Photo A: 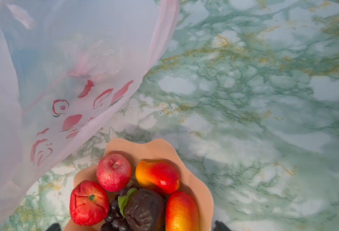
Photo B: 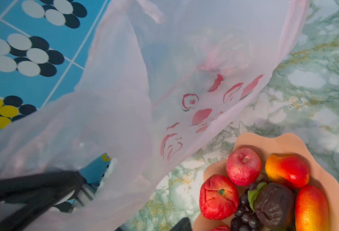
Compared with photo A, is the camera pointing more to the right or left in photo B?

left

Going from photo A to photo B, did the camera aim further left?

yes

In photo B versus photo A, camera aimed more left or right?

left

